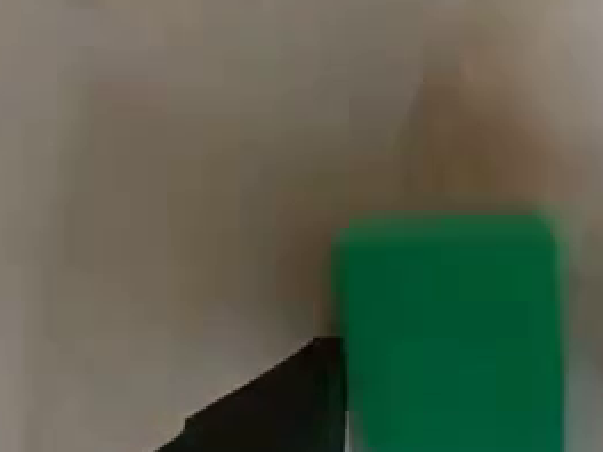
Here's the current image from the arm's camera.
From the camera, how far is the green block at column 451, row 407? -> 10 centimeters
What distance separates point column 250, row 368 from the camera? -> 12 centimeters
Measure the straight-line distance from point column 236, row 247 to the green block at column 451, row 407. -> 4 centimeters
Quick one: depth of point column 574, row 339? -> 11 centimeters
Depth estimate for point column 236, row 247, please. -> 12 centimeters
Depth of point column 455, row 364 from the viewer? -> 10 centimeters
